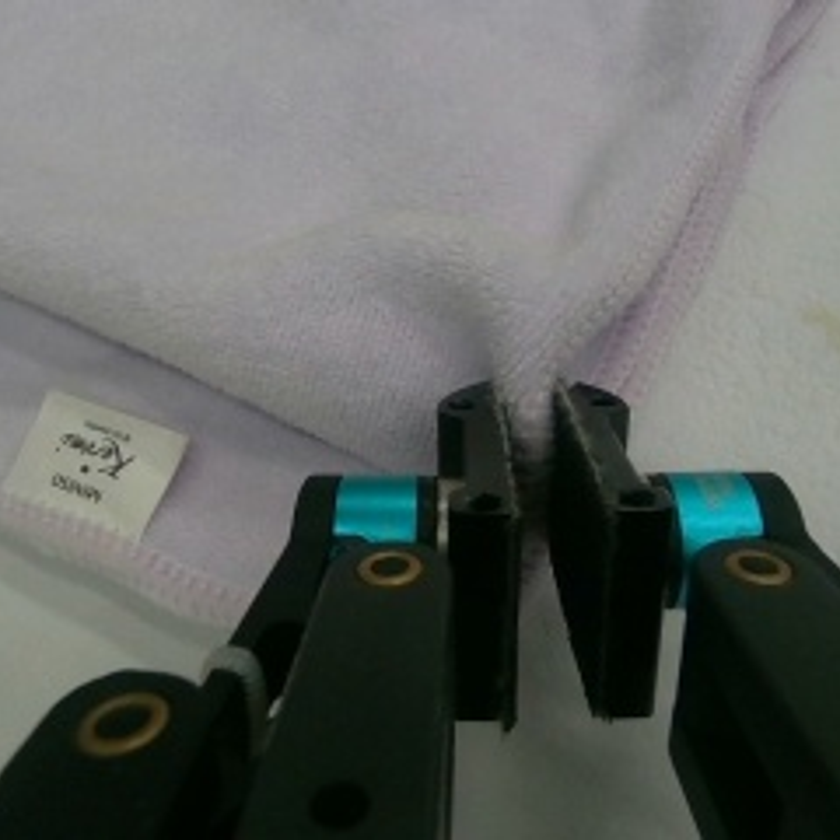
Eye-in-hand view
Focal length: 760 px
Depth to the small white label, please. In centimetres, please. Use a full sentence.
The camera is separated from the small white label by 13.2 cm.

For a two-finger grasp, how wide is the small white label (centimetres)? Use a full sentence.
The breadth of the small white label is about 2.1 cm.

